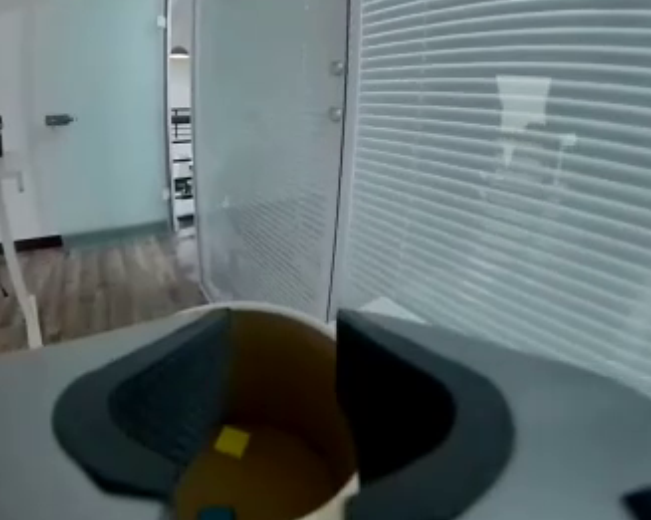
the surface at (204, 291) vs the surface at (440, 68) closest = The surface at (440, 68).
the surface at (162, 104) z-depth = 1.87 m.
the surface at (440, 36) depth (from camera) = 0.37 m.
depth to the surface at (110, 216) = 1.98 m.
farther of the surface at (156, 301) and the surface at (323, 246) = The surface at (156, 301).
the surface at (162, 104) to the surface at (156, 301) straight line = 1.47 m.
